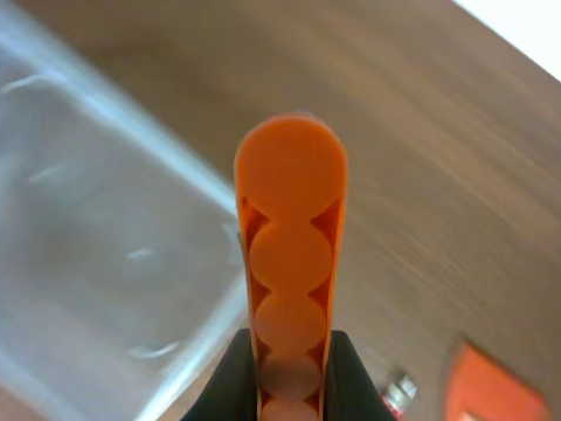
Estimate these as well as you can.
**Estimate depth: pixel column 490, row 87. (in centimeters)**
37.1 centimeters

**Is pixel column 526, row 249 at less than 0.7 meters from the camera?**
Yes

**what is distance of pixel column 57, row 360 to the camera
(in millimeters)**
348 millimeters

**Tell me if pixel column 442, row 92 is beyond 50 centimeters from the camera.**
No

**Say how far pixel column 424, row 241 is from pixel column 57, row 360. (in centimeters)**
35.8 centimeters

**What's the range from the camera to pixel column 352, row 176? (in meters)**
0.364 meters

